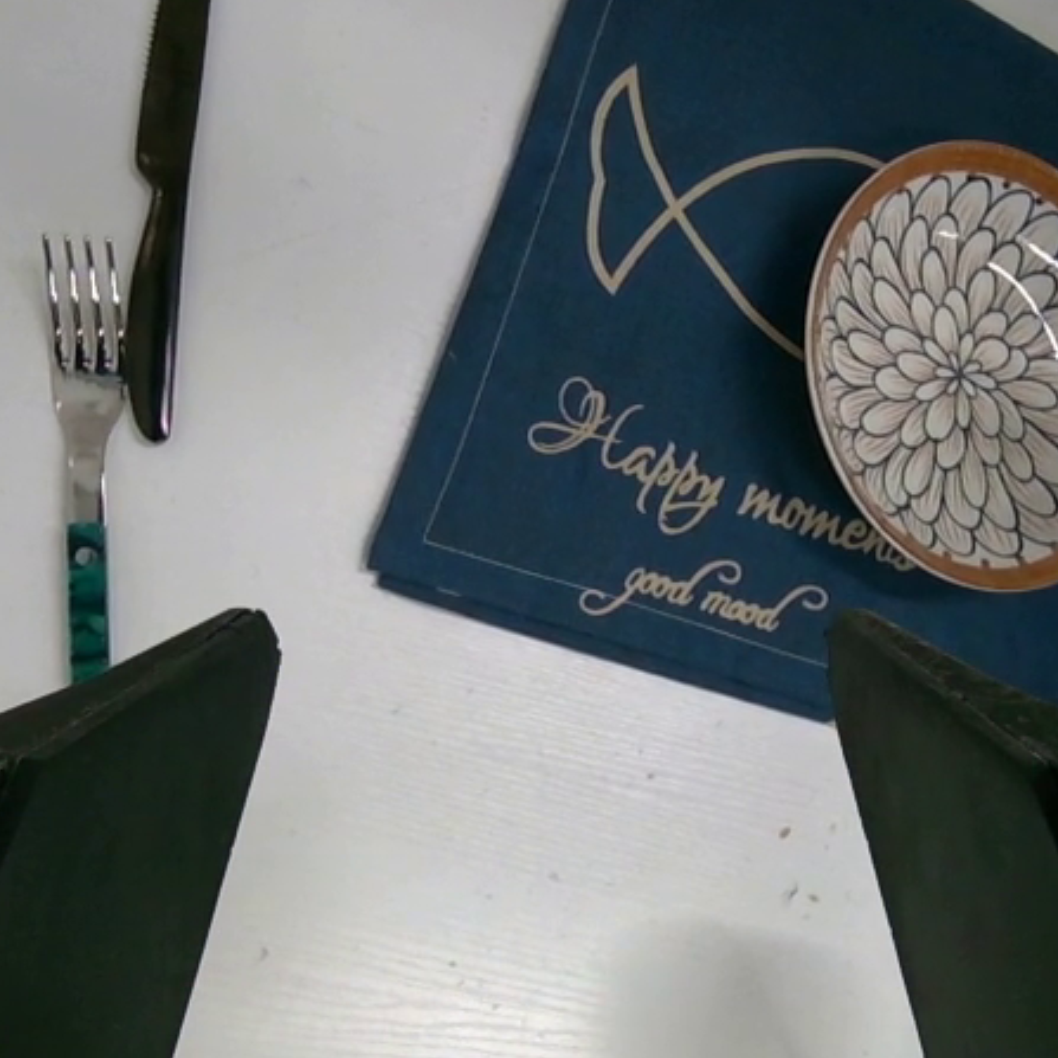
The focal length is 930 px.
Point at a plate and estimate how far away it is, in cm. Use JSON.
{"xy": [985, 349], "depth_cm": 44.8}
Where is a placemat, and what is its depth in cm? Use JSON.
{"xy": [616, 491], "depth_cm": 39.1}
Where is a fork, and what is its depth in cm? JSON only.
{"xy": [86, 337], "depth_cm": 33.1}
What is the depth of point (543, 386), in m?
0.38
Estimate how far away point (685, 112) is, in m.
0.41
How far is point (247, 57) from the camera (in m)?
0.36
